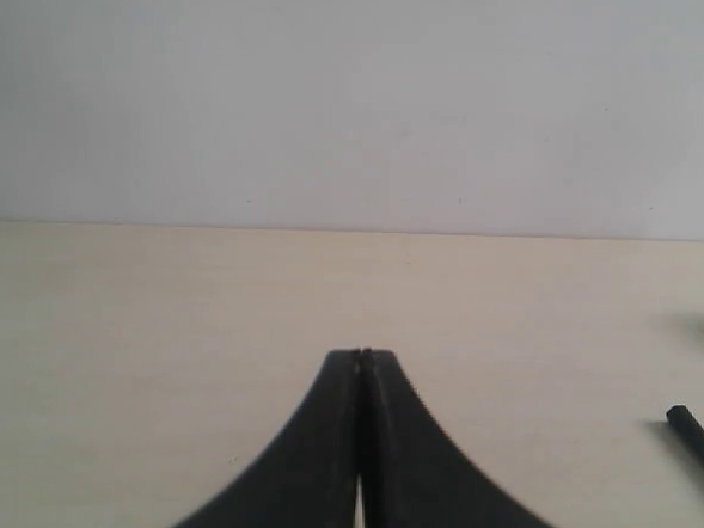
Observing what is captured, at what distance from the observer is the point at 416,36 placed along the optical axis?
1.963 ft

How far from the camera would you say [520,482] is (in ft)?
1.230

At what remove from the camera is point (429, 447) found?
8.2 centimetres

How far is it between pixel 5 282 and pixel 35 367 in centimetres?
14.9

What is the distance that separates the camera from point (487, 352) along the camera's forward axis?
1.619ft

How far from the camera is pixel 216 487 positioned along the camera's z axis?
36.0 centimetres

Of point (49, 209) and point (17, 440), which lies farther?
point (49, 209)

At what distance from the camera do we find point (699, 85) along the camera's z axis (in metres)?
0.644

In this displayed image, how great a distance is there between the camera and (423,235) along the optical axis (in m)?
0.697

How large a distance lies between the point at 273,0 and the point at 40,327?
369 mm

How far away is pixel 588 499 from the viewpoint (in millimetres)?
365

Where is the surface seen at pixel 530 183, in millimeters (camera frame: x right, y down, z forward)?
(211, -96, 693)

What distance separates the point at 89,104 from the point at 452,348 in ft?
1.462

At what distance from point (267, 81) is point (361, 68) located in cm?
10.0

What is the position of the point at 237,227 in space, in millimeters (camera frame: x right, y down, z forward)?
(-135, -43, 694)

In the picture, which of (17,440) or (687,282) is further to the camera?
(687,282)

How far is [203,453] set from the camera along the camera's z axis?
383 millimetres

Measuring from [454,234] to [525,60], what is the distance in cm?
21.2

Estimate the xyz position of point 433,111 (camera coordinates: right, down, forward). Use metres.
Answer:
(0.090, -0.168, 0.640)

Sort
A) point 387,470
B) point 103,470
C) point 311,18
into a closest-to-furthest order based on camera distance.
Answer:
1. point 387,470
2. point 103,470
3. point 311,18

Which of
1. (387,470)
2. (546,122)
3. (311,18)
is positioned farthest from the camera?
(546,122)

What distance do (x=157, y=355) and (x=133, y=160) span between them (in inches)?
10.65

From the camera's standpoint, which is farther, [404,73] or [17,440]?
[404,73]
